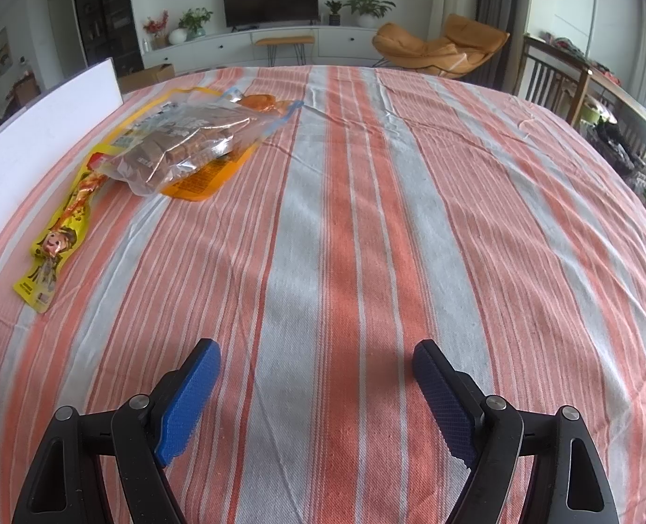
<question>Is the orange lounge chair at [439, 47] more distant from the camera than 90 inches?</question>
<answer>Nope</answer>
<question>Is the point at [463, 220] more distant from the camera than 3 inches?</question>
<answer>Yep</answer>
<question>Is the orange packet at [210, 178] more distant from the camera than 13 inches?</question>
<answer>Nope</answer>
